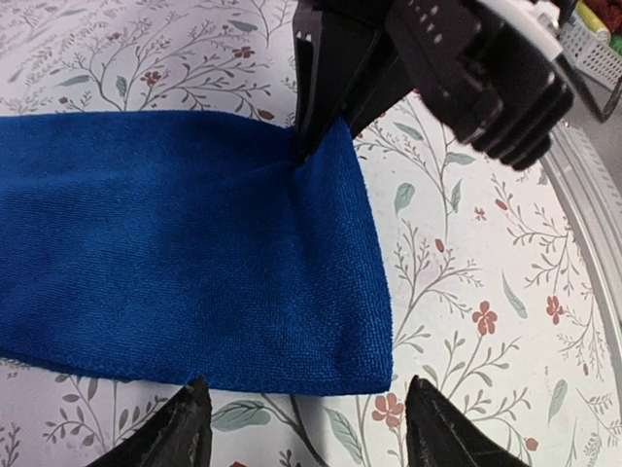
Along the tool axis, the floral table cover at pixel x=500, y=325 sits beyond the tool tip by 5.6cm.
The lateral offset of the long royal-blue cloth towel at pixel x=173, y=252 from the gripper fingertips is 6.0cm to the left.
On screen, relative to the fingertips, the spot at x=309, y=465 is lower.
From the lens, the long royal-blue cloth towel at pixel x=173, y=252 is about 13.9cm away.
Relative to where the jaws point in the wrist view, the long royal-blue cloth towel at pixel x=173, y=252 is 1.8cm up.
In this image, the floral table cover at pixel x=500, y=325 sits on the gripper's right.
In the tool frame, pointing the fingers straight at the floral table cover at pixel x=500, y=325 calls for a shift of 10.4cm to the right and 2.8cm down.
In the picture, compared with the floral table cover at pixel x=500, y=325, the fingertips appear lower.
